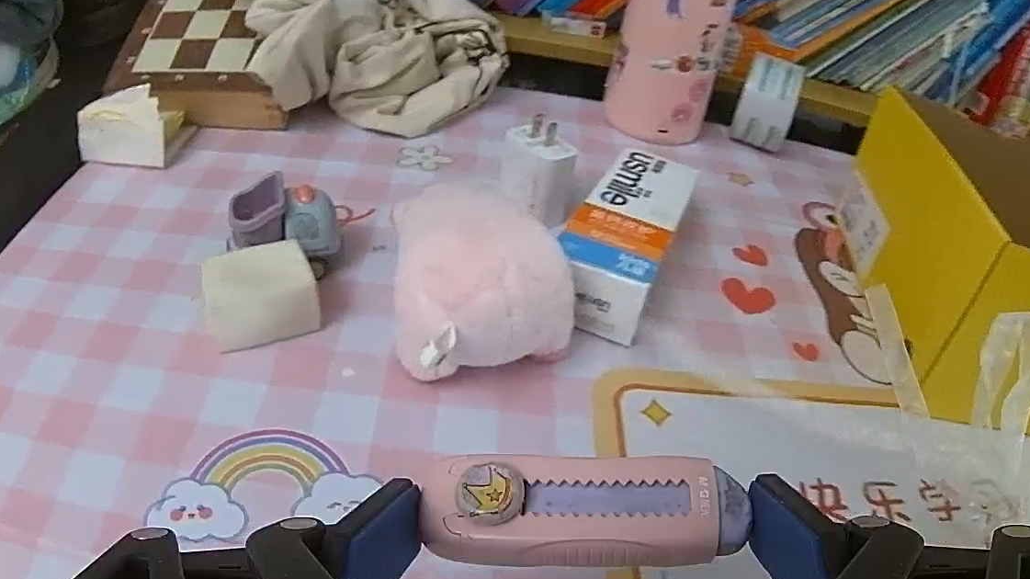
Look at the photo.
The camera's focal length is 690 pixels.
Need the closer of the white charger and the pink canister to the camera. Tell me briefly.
Looks like the white charger.
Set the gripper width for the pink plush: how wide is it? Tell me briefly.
The pink plush: about 7.7 cm.
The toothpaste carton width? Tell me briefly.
Around 5.4 cm, I'd say.
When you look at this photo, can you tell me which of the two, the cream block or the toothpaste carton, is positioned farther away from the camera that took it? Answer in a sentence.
It's the toothpaste carton.
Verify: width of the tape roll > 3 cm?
Yes
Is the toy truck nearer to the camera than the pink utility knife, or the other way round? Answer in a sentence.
The pink utility knife is the nearer one.
